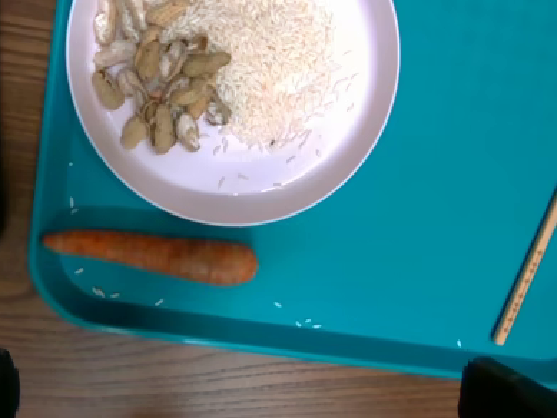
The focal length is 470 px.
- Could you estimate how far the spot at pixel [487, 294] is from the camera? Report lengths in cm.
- 34.1cm.
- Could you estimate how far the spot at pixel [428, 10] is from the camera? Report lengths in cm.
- 29.0cm.
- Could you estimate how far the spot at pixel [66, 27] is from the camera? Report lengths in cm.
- 24.4cm.
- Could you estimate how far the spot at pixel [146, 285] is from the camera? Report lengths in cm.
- 29.5cm.
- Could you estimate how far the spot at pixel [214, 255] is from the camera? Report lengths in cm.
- 27.1cm.
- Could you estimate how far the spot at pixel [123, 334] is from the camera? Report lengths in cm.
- 28.4cm.
